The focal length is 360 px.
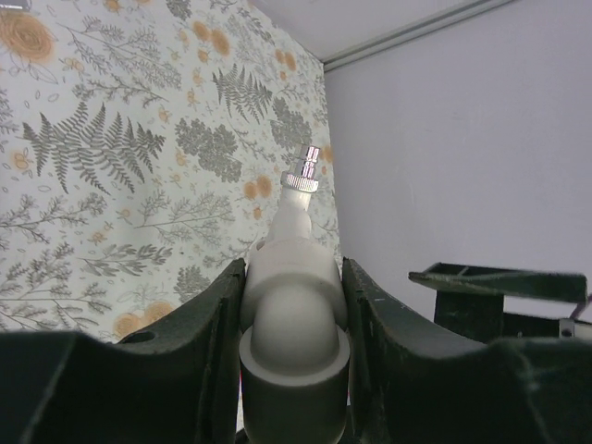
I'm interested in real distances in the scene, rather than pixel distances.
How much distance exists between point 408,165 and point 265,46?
15.66 inches

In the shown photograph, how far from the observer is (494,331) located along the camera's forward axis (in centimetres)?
27.2

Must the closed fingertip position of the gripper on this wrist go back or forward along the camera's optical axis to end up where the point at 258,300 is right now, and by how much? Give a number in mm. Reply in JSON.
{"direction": "back", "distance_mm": 35}

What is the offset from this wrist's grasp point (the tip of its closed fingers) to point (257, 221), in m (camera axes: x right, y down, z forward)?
(-0.070, -0.022, 0.450)

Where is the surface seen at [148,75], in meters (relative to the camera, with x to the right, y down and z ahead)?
(-0.192, -0.185, 0.450)

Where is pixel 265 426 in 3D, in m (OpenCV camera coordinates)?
(-0.010, 0.057, 0.101)

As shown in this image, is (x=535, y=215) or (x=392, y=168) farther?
(x=392, y=168)

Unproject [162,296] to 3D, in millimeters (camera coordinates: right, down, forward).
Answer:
(-166, 87, 430)

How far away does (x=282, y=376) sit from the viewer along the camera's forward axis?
96mm

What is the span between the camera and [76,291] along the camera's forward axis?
349 mm

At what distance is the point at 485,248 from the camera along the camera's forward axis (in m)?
0.742

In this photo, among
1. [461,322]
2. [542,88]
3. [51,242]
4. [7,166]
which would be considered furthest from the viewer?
[542,88]

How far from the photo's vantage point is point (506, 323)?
0.283m

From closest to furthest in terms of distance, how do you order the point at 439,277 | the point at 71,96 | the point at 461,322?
the point at 439,277 < the point at 461,322 < the point at 71,96

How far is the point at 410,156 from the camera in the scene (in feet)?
2.695

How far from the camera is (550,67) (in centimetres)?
68.7

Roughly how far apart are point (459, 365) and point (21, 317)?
378 mm

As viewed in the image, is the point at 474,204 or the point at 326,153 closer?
the point at 474,204

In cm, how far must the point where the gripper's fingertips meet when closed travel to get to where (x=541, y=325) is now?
23.4

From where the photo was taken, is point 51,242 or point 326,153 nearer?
point 51,242

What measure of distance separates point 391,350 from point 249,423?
63 mm

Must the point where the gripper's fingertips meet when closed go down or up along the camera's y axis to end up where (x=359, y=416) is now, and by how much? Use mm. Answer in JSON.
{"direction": "down", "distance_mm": 39}

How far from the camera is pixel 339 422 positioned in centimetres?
10.6

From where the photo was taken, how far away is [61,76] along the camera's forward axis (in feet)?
1.182

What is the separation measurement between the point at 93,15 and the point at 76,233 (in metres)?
0.244

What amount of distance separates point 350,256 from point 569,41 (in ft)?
2.009

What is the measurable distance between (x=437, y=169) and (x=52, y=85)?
69.9cm
